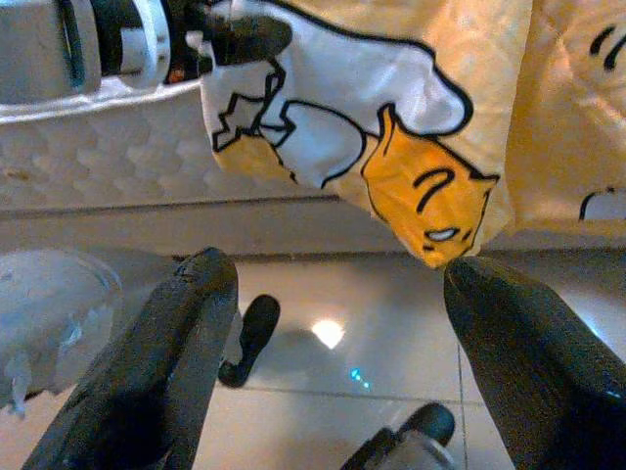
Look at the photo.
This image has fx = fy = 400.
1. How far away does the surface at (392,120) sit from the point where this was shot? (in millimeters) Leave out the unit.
299
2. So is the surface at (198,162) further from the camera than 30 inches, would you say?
No
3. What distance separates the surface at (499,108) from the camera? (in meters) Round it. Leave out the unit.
0.25
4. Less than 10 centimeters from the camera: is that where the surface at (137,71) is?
No
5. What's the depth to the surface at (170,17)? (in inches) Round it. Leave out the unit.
8
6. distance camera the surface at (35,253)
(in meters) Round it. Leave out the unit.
0.27
